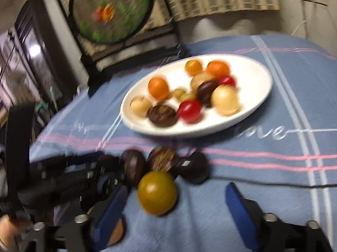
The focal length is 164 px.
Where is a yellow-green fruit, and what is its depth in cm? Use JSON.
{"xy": [157, 192], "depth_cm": 13.4}
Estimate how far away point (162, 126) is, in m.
0.224
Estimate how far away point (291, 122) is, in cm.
16.6
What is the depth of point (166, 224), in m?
0.139
